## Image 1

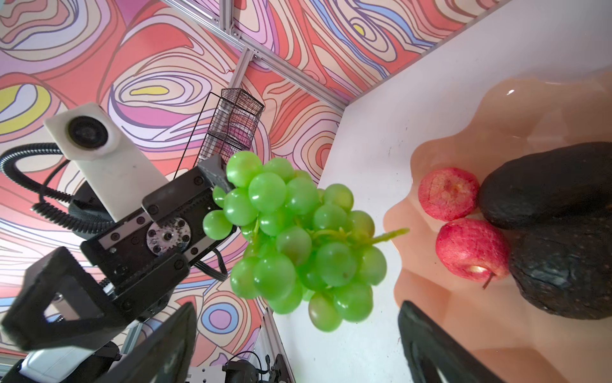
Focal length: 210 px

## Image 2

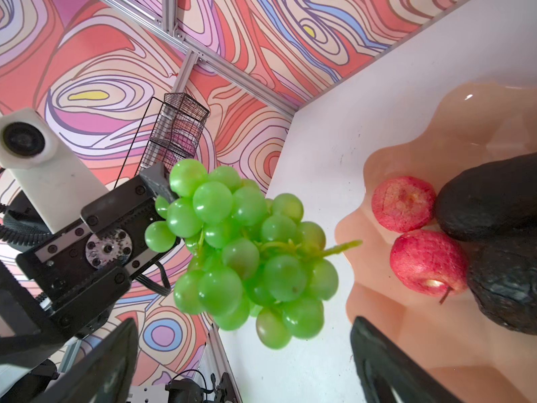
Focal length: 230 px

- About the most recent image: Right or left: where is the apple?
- Right
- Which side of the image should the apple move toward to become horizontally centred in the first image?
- Left
